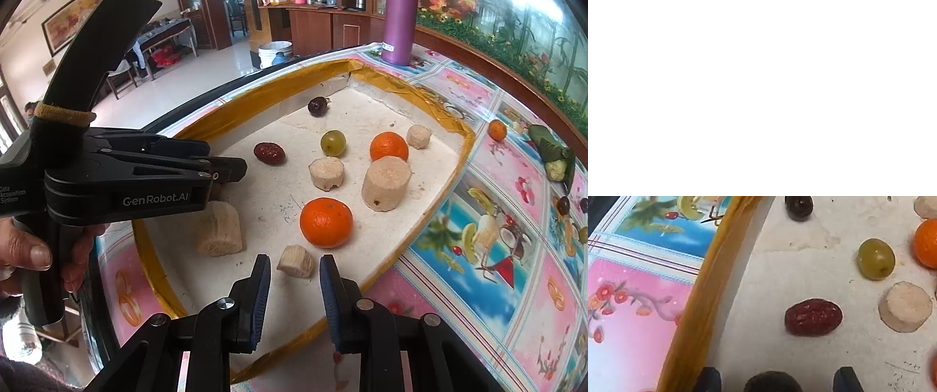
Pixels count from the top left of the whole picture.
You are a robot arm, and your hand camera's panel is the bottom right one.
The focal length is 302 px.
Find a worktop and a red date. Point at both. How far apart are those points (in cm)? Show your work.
Worktop: pixel (623, 303), depth ~ 16.1 cm
Red date: pixel (812, 317), depth ~ 15.0 cm
Offset in the image plane ~ 10.8 cm
Depth offset = 16.1 - 15.0 = 1.1 cm
Total distance = sqrt(offset in the image plane**2 + depth offset**2) = sqrt(10.8**2 + 1.1**2) = 10.9 cm
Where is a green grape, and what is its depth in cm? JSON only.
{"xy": [875, 259], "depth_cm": 17.0}
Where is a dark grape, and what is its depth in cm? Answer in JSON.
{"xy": [798, 202], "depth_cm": 19.2}
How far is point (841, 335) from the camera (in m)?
0.16
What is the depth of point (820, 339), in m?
0.16
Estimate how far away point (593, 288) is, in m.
0.16
